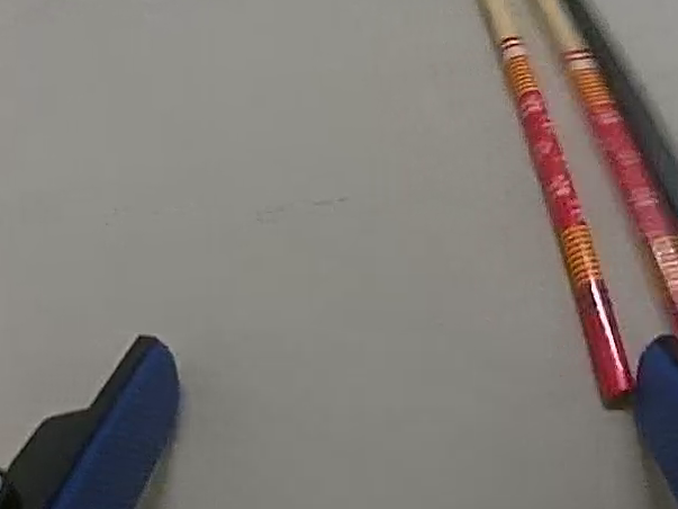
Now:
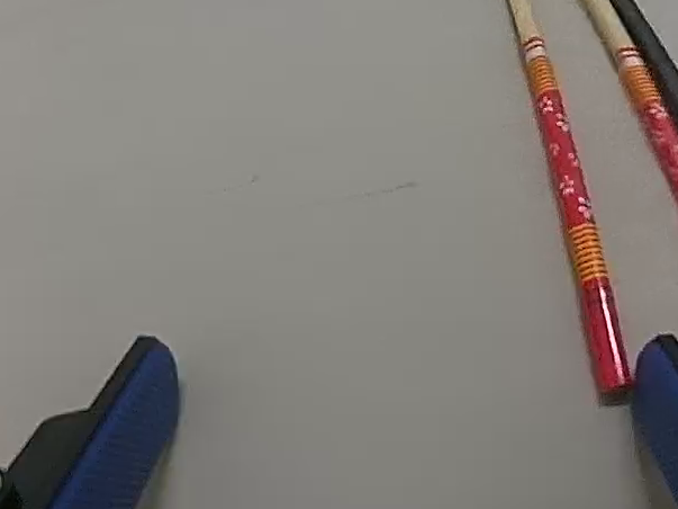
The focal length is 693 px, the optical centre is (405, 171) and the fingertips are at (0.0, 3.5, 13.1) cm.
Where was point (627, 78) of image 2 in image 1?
[577, 81]
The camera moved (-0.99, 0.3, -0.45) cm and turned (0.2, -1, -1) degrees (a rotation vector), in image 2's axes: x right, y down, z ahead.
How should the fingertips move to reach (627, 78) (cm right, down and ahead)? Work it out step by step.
Same point in image 1: (577, 81)
Lens distortion: too large to triangulate
Depth ≈ 16.4 cm
Right of the camera ≈ 5.5 cm
Down from the camera ≈ -2.3 cm
Offset = (right, down, depth) - fingertips = (5.5, -2.3, 16.4) - (0.0, 3.5, 13.1) = (5.5, -5.8, 3.3) cm
Would the fingertips close on that exact spot? no
